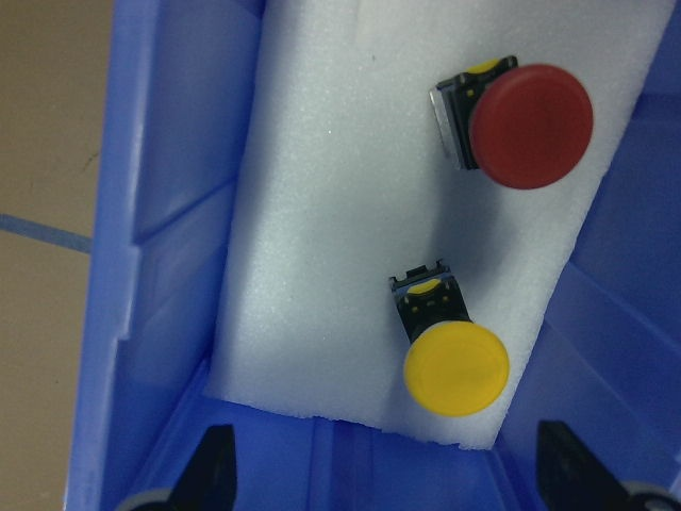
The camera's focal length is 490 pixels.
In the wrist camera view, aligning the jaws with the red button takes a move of 5 centimetres to the right and 10 centimetres up.
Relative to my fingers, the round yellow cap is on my right.
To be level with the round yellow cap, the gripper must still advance 2 centimetres.
